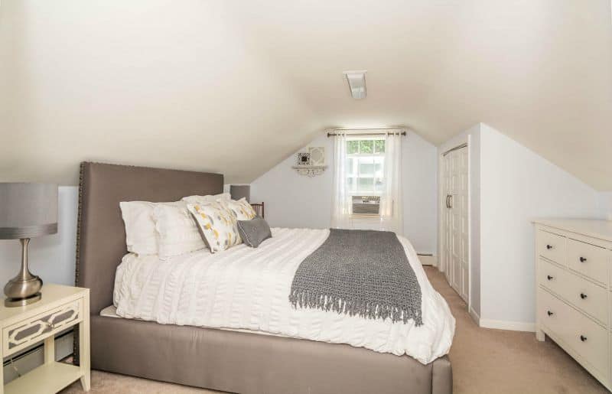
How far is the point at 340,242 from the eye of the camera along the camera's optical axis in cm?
281

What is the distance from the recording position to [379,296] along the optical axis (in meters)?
1.65

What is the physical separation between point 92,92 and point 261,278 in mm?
1337

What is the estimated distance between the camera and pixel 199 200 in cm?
286

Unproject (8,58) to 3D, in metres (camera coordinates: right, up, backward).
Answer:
(-1.15, 0.53, -1.17)

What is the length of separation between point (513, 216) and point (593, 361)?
47.2 inches

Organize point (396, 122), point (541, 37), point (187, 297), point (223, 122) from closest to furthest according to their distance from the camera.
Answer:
point (541, 37) → point (187, 297) → point (223, 122) → point (396, 122)

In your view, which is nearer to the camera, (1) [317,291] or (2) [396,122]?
(1) [317,291]

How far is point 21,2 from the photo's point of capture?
3.48 feet

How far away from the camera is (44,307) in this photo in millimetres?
1555

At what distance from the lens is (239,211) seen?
2855 mm

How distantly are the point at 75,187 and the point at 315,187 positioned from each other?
3.49 m

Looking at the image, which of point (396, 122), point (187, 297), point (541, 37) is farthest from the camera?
point (396, 122)

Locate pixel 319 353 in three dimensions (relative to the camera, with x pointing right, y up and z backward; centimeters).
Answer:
(7, -85, -166)

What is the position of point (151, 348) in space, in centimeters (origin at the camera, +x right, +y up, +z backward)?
(-95, -94, -188)

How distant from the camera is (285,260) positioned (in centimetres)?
204

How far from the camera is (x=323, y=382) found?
5.43 feet

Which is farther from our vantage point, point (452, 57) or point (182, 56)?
point (452, 57)

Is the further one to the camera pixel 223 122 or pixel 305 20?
pixel 223 122

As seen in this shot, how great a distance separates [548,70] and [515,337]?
2106mm

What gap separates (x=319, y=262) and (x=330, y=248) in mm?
533

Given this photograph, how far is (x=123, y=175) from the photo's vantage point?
88.8 inches

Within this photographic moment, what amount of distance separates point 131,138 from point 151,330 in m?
1.28
